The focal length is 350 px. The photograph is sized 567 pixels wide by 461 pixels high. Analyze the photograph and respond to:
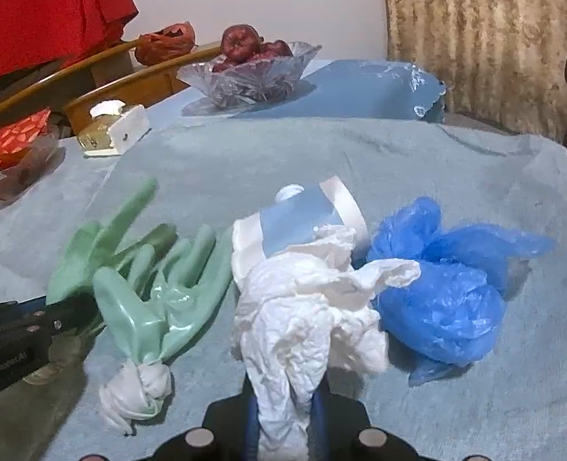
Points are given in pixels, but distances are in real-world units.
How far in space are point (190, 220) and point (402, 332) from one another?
214mm

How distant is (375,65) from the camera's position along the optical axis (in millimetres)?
786

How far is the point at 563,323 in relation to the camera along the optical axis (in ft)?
0.461

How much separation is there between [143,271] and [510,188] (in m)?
0.288

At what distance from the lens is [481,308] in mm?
135

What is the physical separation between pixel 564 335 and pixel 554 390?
0.034 m

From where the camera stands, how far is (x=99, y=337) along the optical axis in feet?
0.668

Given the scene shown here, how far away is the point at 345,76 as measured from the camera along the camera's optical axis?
2.320 ft

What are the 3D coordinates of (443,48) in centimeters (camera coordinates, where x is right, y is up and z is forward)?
(96.8, 117.0, 179.6)

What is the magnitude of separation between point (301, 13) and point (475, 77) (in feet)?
3.503

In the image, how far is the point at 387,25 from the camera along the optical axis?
206.8 centimetres

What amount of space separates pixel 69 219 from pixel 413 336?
1.279 feet

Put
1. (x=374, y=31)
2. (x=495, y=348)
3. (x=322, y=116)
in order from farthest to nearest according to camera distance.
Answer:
(x=374, y=31) → (x=322, y=116) → (x=495, y=348)

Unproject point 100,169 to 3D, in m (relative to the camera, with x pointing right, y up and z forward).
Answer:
(-0.276, 0.102, 0.478)

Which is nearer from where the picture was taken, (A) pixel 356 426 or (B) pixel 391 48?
(A) pixel 356 426

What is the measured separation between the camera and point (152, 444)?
0.142m

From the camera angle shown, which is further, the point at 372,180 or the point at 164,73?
the point at 164,73

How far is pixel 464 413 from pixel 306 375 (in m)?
0.092

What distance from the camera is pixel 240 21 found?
1.611 meters

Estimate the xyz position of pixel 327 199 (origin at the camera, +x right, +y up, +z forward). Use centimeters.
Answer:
(2.4, 1.7, 18.9)

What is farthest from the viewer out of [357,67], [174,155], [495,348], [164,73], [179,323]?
[164,73]

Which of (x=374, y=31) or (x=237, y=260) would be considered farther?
(x=374, y=31)

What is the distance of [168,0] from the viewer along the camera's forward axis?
4.474ft
